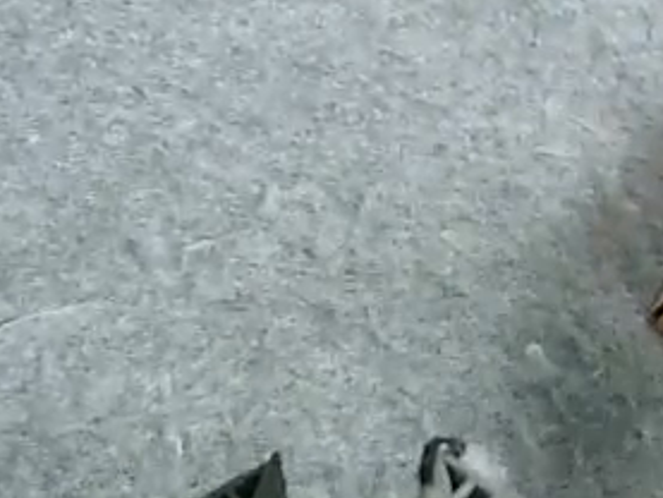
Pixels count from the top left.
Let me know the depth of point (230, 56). 33.9 centimeters
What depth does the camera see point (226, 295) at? 28.5 centimeters
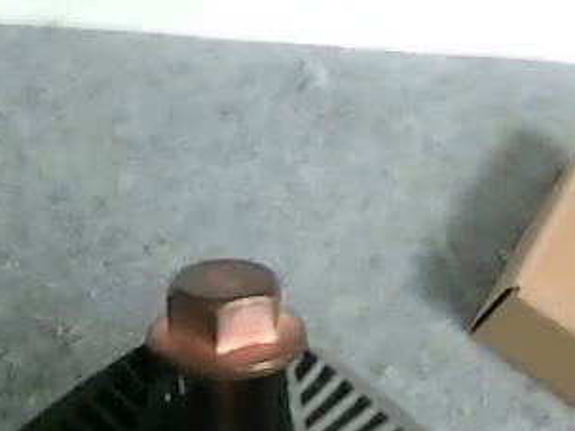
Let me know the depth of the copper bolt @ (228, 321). 10.9 centimeters
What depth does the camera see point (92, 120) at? 46.6 centimeters
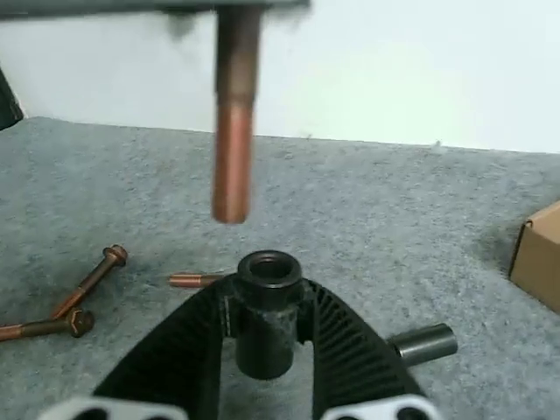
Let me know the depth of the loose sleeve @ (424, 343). 22.4 centimeters
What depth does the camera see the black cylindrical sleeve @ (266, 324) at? 10.8 centimeters
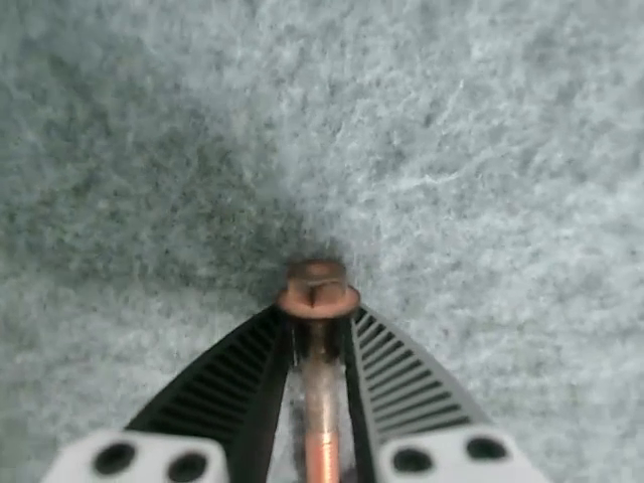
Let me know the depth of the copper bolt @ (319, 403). 11.6 centimeters
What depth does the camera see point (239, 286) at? 11.4 centimeters
